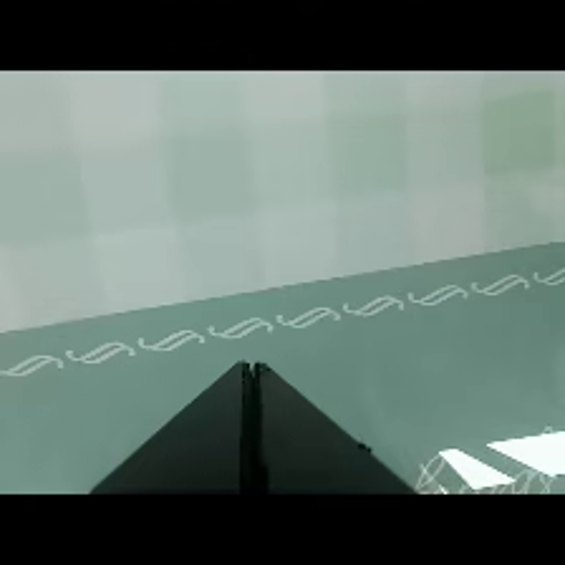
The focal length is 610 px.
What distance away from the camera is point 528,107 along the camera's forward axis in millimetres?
303

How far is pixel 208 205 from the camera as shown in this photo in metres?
0.290

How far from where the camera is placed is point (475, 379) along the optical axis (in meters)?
0.331

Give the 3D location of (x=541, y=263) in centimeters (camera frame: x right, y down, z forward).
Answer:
(14.8, -1.5, 32.2)

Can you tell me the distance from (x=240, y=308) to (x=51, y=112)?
0.415 ft

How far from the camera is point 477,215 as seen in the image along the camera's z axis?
1.021ft

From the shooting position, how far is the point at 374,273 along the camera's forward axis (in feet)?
1.016

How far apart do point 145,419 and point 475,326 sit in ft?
0.592

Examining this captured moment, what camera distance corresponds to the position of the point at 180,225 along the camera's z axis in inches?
11.43

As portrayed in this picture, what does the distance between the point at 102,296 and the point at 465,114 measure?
19.9cm

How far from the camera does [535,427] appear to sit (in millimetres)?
342

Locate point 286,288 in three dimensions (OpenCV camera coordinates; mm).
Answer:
(12, -2, 304)

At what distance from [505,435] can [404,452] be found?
5.9cm

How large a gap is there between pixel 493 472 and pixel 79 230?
10.27 inches

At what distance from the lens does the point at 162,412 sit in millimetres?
308

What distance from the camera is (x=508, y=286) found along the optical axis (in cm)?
32.2

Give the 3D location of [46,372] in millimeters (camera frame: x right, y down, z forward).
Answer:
(-106, 39, 296)

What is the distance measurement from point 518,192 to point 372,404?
0.134 metres
